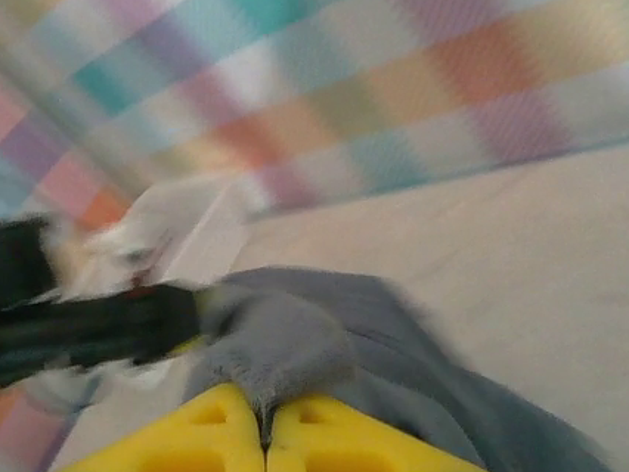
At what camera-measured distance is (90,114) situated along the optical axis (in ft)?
2.938

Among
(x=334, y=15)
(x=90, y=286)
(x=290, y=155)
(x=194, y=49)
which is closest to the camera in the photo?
(x=334, y=15)

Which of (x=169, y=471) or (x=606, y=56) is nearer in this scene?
(x=169, y=471)

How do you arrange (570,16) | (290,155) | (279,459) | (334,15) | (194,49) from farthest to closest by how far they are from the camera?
1. (290,155)
2. (194,49)
3. (334,15)
4. (570,16)
5. (279,459)

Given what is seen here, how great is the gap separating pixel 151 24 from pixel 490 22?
16.02 inches

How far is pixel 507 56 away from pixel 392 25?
0.119m

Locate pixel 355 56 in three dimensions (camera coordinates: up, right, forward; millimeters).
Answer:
(202, 45, 650)

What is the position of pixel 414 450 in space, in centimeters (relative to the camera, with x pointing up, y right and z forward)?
(-2.6, 1.2, 7.3)

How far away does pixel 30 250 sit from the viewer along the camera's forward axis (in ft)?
1.372

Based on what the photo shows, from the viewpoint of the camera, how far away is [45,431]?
0.853 metres

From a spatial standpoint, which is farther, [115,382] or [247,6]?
[115,382]

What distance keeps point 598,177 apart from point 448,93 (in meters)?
0.173

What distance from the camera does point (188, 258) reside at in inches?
30.15

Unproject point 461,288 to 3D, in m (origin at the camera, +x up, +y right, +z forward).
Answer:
(-0.051, 0.144, 0.595)

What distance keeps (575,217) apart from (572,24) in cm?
17.9

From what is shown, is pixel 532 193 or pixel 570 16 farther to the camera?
pixel 532 193

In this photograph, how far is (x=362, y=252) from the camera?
2.363 feet

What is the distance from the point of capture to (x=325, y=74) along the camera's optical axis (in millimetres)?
682

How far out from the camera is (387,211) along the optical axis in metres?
0.743

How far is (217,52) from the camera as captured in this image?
0.708 metres

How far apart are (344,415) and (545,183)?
59.7 cm

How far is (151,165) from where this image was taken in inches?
37.42

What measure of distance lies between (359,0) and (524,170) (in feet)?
0.843
